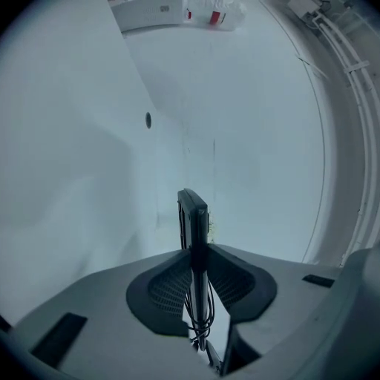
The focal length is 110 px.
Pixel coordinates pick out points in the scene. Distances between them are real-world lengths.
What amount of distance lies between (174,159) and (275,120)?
721 millimetres

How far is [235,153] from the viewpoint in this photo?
578 mm

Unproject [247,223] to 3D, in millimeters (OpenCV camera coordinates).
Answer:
(373, 221, 647)

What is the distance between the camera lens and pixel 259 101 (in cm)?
53.1

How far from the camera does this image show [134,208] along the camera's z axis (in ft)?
1.14

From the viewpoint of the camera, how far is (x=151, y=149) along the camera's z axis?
503 millimetres

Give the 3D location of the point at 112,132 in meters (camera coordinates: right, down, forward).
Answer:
(-0.182, -0.135, 0.222)

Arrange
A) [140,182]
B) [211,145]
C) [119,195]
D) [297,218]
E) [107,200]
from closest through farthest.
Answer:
[107,200]
[119,195]
[140,182]
[211,145]
[297,218]

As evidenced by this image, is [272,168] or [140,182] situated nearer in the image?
[140,182]

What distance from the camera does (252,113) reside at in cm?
54.5

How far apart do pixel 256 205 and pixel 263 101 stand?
0.71 m

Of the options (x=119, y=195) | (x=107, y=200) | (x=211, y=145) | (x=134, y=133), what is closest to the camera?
(x=107, y=200)

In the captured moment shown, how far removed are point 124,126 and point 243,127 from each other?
0.60 meters

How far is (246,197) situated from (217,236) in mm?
300

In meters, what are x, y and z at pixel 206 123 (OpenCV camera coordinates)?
(0.084, -0.365, 0.547)

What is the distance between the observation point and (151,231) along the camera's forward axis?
0.51 m

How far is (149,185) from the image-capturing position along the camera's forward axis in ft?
1.61

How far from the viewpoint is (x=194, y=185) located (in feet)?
1.95

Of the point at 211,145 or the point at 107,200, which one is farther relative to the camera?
the point at 211,145

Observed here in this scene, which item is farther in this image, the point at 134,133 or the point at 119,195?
the point at 134,133

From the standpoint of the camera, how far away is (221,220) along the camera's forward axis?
63.2cm

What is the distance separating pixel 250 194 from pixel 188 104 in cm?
63.4

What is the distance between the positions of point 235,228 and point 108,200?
66.2 cm
